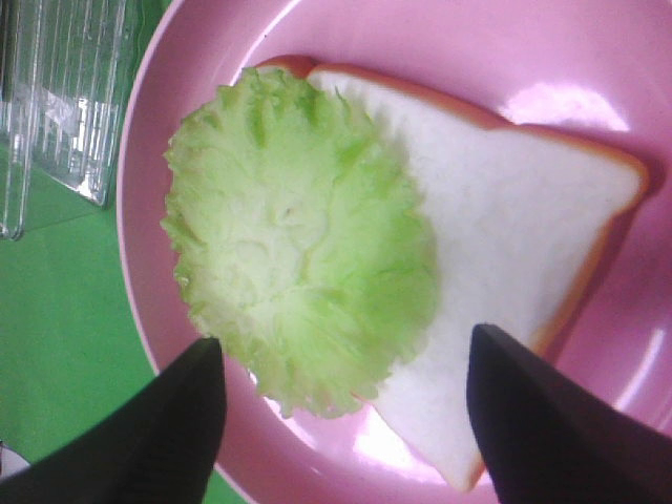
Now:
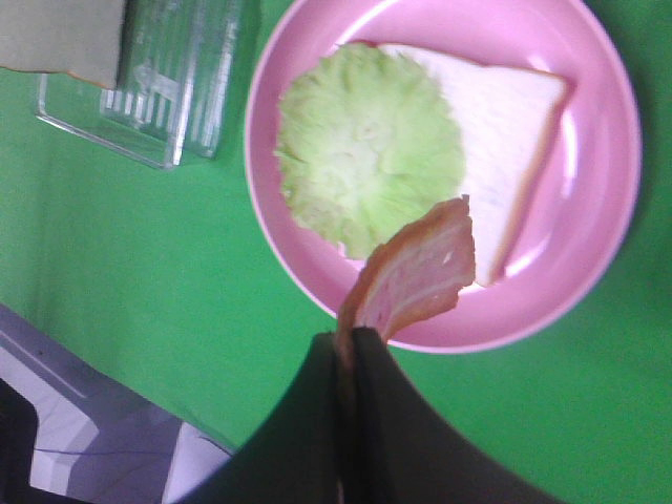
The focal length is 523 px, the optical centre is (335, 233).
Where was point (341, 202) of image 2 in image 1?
[250, 314]
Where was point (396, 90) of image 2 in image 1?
[332, 154]
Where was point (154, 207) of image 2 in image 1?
[41, 259]
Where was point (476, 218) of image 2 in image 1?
[456, 385]
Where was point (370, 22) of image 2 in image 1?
[306, 28]
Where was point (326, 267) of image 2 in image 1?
[237, 395]
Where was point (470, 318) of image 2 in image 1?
out of view
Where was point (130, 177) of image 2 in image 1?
hidden
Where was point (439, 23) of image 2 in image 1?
[415, 37]
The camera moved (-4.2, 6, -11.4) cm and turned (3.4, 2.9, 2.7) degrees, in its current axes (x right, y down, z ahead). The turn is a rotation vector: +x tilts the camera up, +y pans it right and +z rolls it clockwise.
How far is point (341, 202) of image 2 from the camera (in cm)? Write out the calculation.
Match in image 1: (250, 314)
Lens distortion: small
With the camera's turn undone = (250, 314) rotated by (-3.4, -2.9, -2.7) degrees = (226, 352)
Parallax in y = 352 − 202 = 150 px
Pixels from centre = 352 − 233 = 119 px
Depth = (focal length × move down − pixels from centre × move ahead) ÷ parallax = (523 × 6 − 119 × (-11.4)) ÷ 150 = (3138 − (-1356.6)) ÷ 150 = 4494.6 ÷ 150 = 30.0 cm
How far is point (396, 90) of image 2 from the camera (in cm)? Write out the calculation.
Match in image 1: (332, 154)
Lens distortion: small
With the camera's turn undone = (332, 154) rotated by (-3.4, -2.9, -2.7) degrees = (303, 186)
Parallax in y = 186 − 90 = 96 px
Pixels from centre = 186 − 233 = -47 px
Depth = (focal length × move down − pixels from centre × move ahead) ÷ parallax = (523 × 6 − (-47) × (-11.4)) ÷ 96 = (3138 − 535.8) ÷ 96 = 2602.2 ÷ 96 = 27.1 cm
